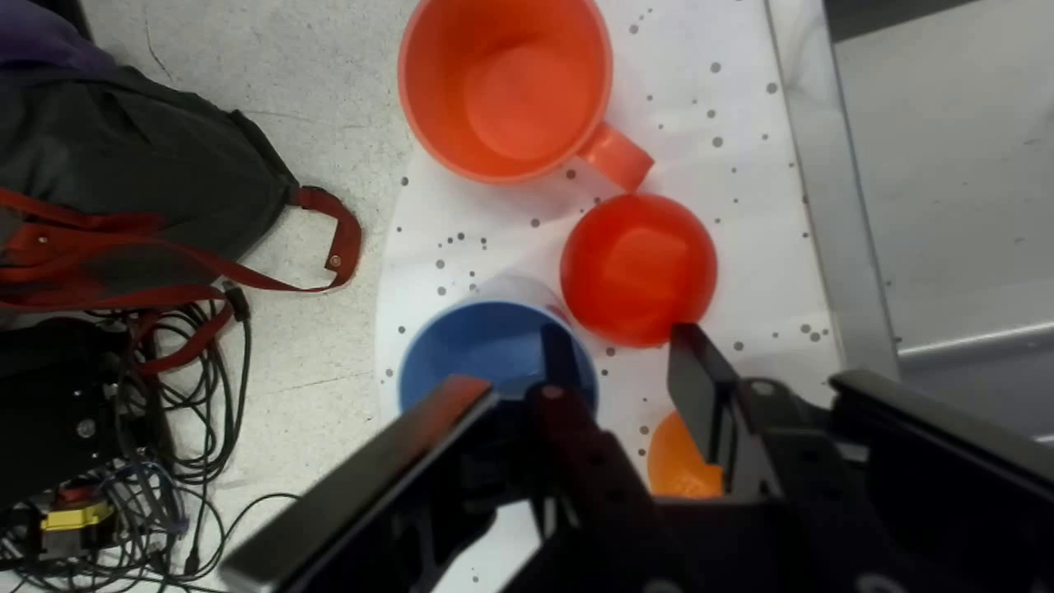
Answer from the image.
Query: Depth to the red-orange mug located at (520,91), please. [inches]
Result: about 7.6 in
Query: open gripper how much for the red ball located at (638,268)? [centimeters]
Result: about 4.5 cm
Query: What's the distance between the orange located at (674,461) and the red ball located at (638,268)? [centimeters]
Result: about 5.9 cm
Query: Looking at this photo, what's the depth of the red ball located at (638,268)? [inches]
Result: about 6.5 in
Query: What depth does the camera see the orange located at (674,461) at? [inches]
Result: about 7.0 in
